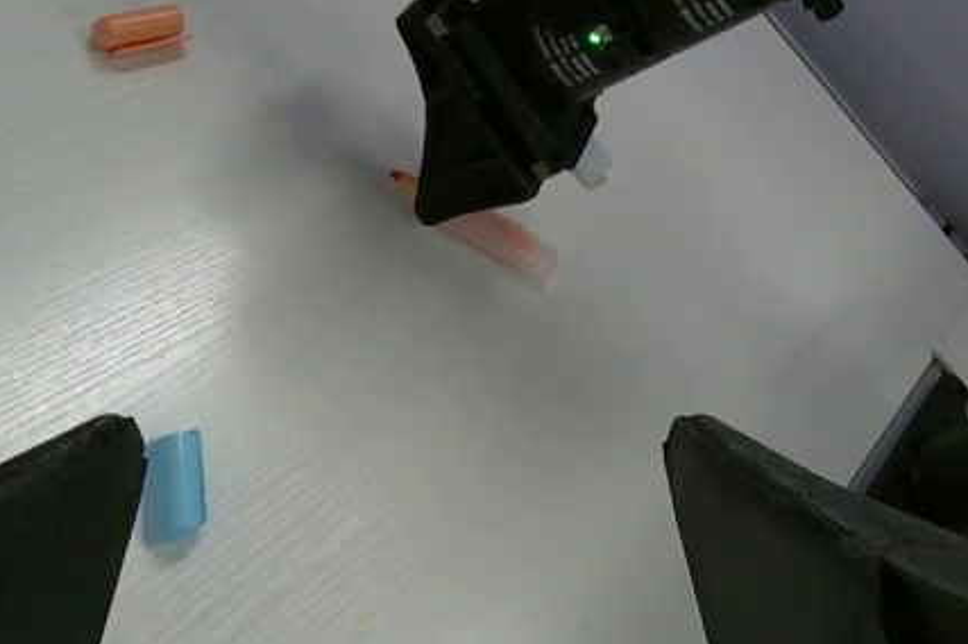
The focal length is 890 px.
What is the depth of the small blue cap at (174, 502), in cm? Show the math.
Actual span ≈ 4.1 cm
Opposite edges: (170, 437), (177, 541)
Apparent span = √((177 − 170)² + (541 − 437)²) = 104 px
Depth = focal length × actual span ÷ apparent span = 890 × 4.1 ÷ 104 = 35.1 cm
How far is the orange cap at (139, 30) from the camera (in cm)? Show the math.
Actual span ≈ 4.5 cm
Opposite edges: (91, 39), (185, 22)
Apparent span = √((185 − 91)² + (39 − 22)²) = 96 px
Depth = focal length × actual span ÷ apparent span = 890 × 4.5 ÷ 96 = 41.7 cm
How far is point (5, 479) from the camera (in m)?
0.110
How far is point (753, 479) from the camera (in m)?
0.113
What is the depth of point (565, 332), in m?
0.486
